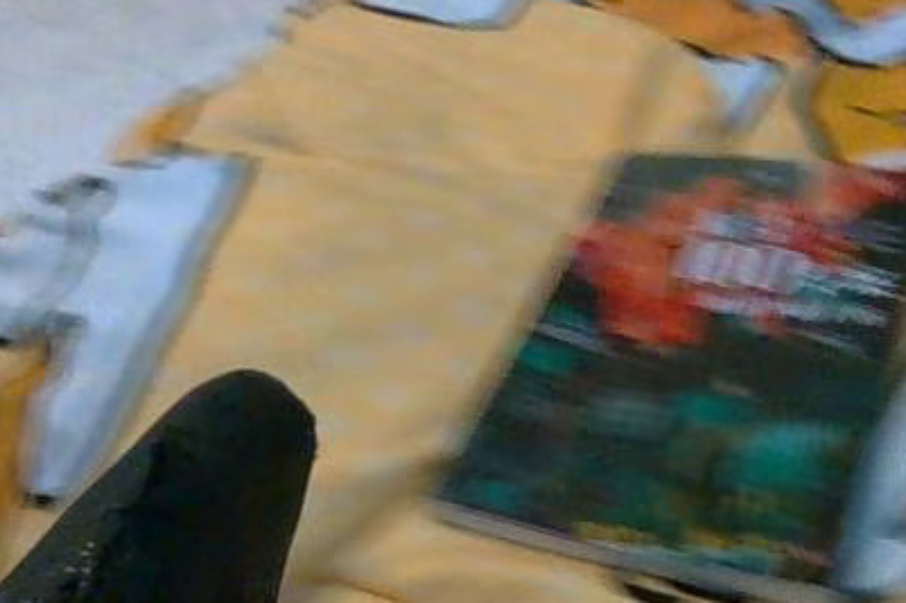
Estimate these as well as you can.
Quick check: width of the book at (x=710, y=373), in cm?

Roughly 13.4 cm.

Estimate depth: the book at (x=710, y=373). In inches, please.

Estimated at 12.8 in.

